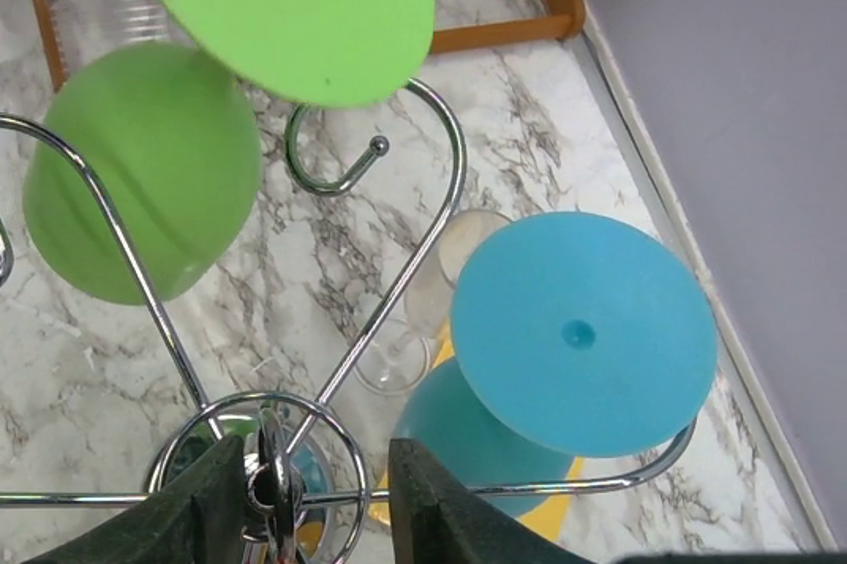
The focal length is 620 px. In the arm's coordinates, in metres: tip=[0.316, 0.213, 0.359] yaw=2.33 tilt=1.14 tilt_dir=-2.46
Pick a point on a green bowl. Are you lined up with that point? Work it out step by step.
Green bowl: at (157, 116)
Where the gripper would land if lowered vertically: (253, 504)
Offset right in the image: about -0.046 m
Offset up in the image: about 0.098 m
Image right, in the arm's axes = (cos(yaw), sin(yaw)) = (cos(2.33), sin(2.33)) = (-0.688, 0.725)
Image up, in the arm's axes = (-sin(yaw), cos(yaw)) = (-0.725, -0.688)
Move = offset right * image right + offset up * image up = -0.046 * (-0.688, 0.725) + 0.098 * (-0.725, -0.688) = (-0.039, -0.101) m
Target = tip + move = (0.316, 0.213) + (-0.039, -0.101) = (0.277, 0.112) m
Distance to move = sqrt((-0.039)^2 + (-0.101)^2) = 0.108 m
Lined up (within 0.02 m)? 0.108 >= 0.02, so no
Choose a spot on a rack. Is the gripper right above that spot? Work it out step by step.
Rack: at (278, 503)
Where the gripper would land if lowered vertically: (253, 504)
Offset right in the image: about -0.010 m, after correcting for the viewing angle (in raw pixels, the point is right of the landing spot)
Offset up in the image: about -0.013 m
Image right, in the arm's axes = (cos(yaw), sin(yaw)) = (cos(2.33), sin(2.33)) = (-0.688, 0.725)
Image up, in the arm's axes = (-sin(yaw), cos(yaw)) = (-0.725, -0.688)
Move = offset right * image right + offset up * image up = -0.010 * (-0.688, 0.725) + (-0.013) * (-0.725, -0.688) = (0.016, 0.002) m
Target = tip + move = (0.316, 0.213) + (0.016, 0.002) = (0.332, 0.215) m
Distance to move = sqrt(0.016^2 + 0.002^2) = 0.016 m
Lined up (within 0.02 m)? 0.016 < 0.02, so yes
